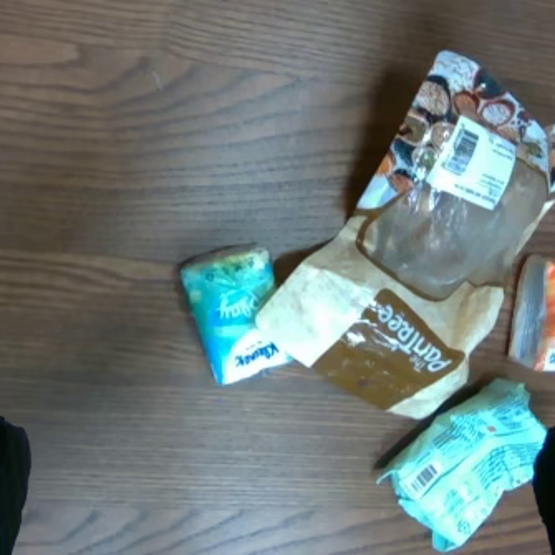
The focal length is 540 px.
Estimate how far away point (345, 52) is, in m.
0.341
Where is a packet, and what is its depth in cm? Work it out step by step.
Location: (468, 461)
Endpoints: (412, 516), (527, 407)
Apparent size = √((527 - 412)² + (516 - 407)²) = 158 px
Physical size ≈ 10.8 cm
Distance from the camera = focal length · physical size / apparent size = 540 · 10.8 / 158 = 36.9 cm
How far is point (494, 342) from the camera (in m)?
0.379
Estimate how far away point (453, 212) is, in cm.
30.7
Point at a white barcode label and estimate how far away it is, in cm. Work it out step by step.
Location: (471, 171)
Endpoints: (459, 196), (491, 132)
Apparent size = √((491 - 459)² + (196 - 132)²) = 72 px
Physical size ≈ 3.8 cm
Distance from the camera = focal length · physical size / apparent size = 540 · 3.8 / 72 = 28.5 cm
